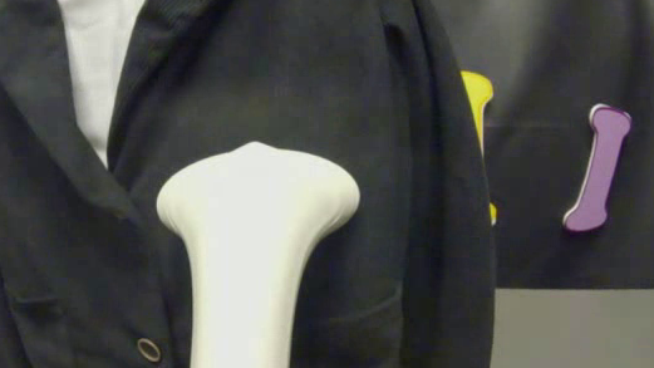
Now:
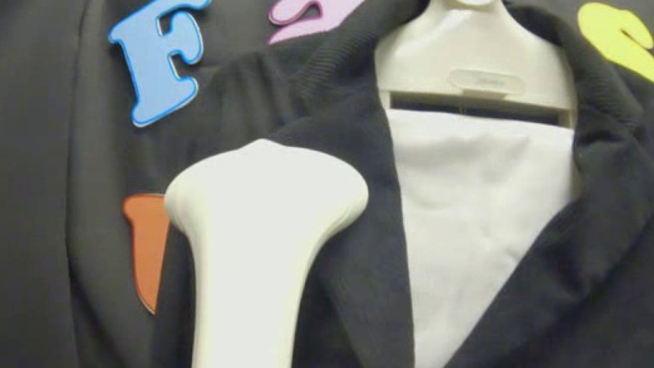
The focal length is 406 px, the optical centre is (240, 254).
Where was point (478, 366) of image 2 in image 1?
[132, 123]
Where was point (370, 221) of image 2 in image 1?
[35, 54]
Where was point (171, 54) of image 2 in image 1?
hidden
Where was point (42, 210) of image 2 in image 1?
out of view
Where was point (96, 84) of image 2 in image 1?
out of view
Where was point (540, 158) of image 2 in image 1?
out of view
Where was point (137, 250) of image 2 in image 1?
hidden
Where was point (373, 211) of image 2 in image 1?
[37, 48]
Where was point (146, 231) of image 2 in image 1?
hidden
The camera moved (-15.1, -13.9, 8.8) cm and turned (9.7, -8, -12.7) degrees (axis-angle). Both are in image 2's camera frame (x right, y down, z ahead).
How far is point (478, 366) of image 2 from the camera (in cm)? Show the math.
Match in image 1: (132, 123)
Lens distortion: too large to triangulate
Estimated depth ≈ 19.1 cm
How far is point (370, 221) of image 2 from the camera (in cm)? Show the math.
Match in image 1: (35, 54)
Lens distortion: too large to triangulate
Estimated depth ≈ 20.5 cm
